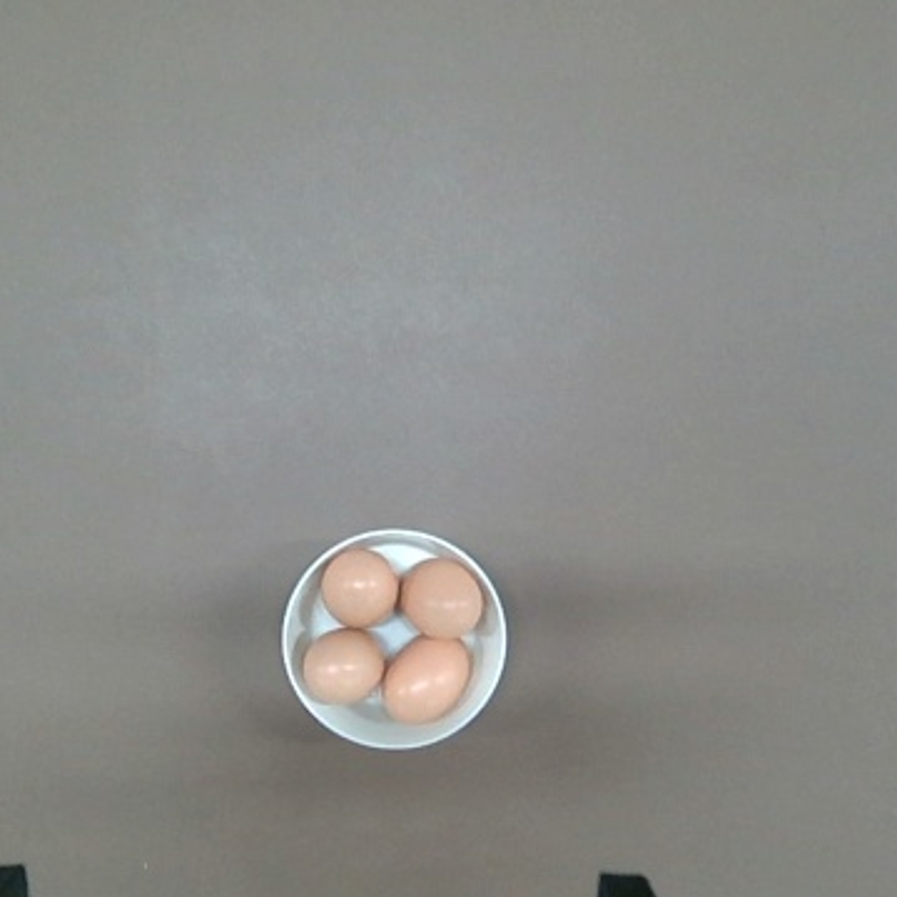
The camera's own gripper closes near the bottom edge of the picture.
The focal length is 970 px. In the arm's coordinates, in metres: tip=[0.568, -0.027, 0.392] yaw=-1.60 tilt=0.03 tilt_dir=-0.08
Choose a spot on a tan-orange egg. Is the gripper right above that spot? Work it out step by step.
Tan-orange egg: at (360, 581)
Spot straight below the gripper: (357, 600)
Offset right in the image: about 0.002 m
Offset up in the image: about 0.010 m
Image right, in the arm's axes = (cos(yaw), sin(yaw)) = (cos(-1.60), sin(-1.60)) = (-0.029, -1.000)
Image up, in the arm's axes = (-sin(yaw), cos(yaw)) = (1.000, -0.029)
Move = offset right * image right + offset up * image up = 0.002 * (-0.029, -1.000) + 0.010 * (1.000, -0.029) = (0.010, -0.002) m
Goal = tip + move = (0.568, -0.027) + (0.010, -0.002) = (0.578, -0.029) m
Length of the move = sqrt(0.010^2 + (-0.002)^2) = 0.010 m
Lined up (within 0.02 m)? 0.010 < 0.02, so yes
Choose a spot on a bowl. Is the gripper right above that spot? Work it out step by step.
Bowl: at (360, 723)
Spot straight below the gripper: (357, 600)
Offset right in the image: about 0.000 m
Offset up in the image: about -0.070 m
Image right, in the arm's axes = (cos(yaw), sin(yaw)) = (cos(-1.60), sin(-1.60)) = (-0.029, -1.000)
Image up, in the arm's axes = (-sin(yaw), cos(yaw)) = (1.000, -0.029)
Move = offset right * image right + offset up * image up = 0.000 * (-0.029, -1.000) + (-0.070) * (1.000, -0.029) = (-0.070, 0.002) m
Goal = tip + move = (0.568, -0.027) + (-0.070, 0.002) = (0.498, -0.025) m
Length of the move = sqrt((-0.070)^2 + 0.002^2) = 0.070 m
Lined up (within 0.02 m)? 0.070 >= 0.02, so no
